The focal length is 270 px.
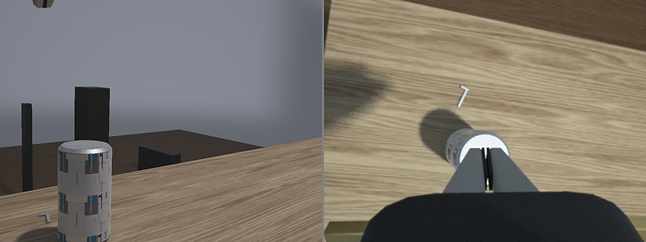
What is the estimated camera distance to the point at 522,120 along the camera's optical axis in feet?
1.494

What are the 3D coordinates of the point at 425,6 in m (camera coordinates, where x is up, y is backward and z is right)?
(0.177, -0.415, -0.092)

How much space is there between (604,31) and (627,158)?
1189 millimetres

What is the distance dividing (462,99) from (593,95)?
0.776 feet

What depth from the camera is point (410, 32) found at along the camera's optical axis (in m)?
0.409

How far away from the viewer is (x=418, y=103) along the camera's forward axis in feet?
1.351

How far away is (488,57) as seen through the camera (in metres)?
0.440

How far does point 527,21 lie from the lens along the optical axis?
1377mm

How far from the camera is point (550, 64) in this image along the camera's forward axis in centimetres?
46.9

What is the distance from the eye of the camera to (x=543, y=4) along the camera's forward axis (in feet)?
4.591

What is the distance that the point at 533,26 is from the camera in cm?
138.5

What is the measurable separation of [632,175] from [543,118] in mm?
206

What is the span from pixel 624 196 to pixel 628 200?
0.011m

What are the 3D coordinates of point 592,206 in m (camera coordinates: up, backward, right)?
(-0.024, -0.077, 0.030)

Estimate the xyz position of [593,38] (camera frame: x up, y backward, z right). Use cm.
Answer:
(43.9, -147.3, 57.5)

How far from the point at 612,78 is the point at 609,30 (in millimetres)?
1166

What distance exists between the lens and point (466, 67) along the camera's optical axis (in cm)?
43.1
